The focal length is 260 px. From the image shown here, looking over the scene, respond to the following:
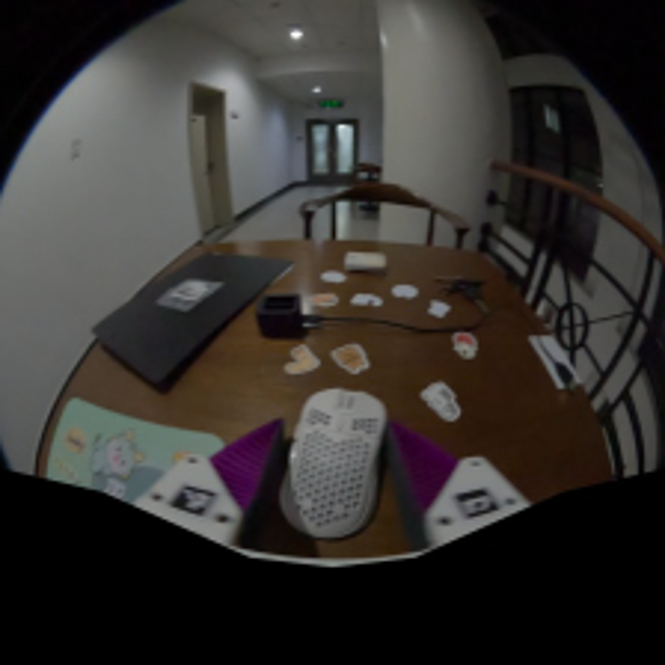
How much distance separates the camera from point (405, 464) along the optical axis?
100mm

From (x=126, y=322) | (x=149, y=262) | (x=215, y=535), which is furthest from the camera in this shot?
(x=149, y=262)

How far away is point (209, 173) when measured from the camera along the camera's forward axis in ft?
8.890

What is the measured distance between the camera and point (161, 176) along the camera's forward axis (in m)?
1.593

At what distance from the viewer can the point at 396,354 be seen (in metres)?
0.274

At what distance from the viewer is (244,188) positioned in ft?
11.289

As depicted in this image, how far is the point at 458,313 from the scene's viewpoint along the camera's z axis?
1.109 feet

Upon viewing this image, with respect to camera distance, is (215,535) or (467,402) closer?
(215,535)

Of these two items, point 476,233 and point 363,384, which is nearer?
point 363,384

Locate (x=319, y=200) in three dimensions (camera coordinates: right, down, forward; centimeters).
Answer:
(-5.6, -53.1, 95.9)

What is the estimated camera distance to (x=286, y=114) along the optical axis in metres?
4.390

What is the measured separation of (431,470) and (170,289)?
1.432 feet

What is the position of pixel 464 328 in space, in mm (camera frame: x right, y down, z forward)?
(169, -5, 304)

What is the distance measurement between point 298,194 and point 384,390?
5895 mm

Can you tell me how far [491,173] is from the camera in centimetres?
98.6

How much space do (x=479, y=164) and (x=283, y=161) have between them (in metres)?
5.396

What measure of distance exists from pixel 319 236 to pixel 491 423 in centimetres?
299.5

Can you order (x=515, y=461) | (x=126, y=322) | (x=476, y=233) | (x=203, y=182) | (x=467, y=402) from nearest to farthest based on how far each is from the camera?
(x=515, y=461) → (x=467, y=402) → (x=126, y=322) → (x=476, y=233) → (x=203, y=182)

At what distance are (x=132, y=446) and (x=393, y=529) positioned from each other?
23.2cm

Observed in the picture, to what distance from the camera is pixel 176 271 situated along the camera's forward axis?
16.98 inches

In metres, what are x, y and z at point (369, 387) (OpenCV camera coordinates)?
(0.034, 0.052, 0.239)

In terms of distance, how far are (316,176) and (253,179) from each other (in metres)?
2.733

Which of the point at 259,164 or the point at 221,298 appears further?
the point at 259,164
